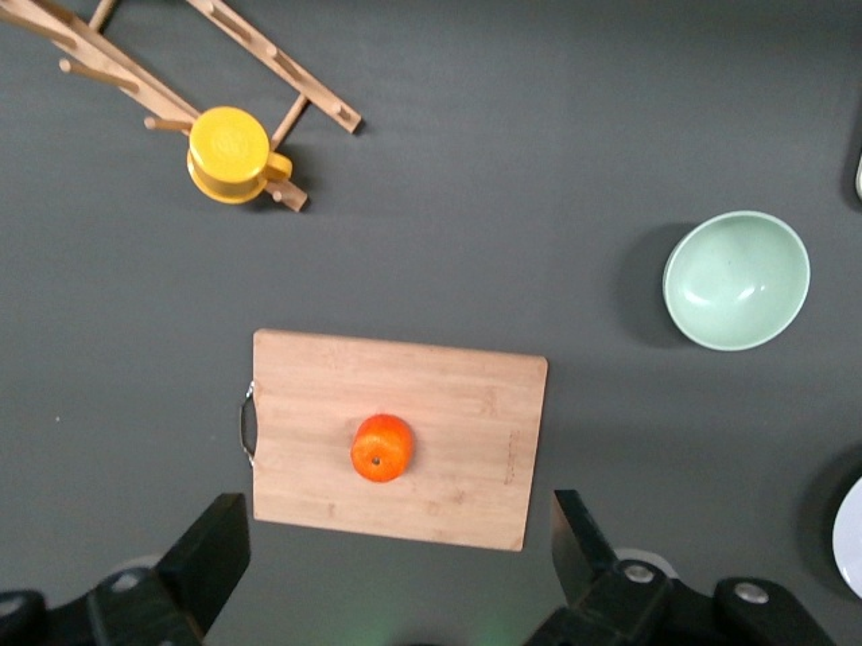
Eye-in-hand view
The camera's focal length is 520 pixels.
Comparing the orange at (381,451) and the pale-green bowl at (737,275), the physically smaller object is the orange.
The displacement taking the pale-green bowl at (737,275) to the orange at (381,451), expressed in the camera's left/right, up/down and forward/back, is 36.8 cm to the left, 18.4 cm down and 1.0 cm forward.
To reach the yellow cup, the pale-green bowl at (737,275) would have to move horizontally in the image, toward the left.
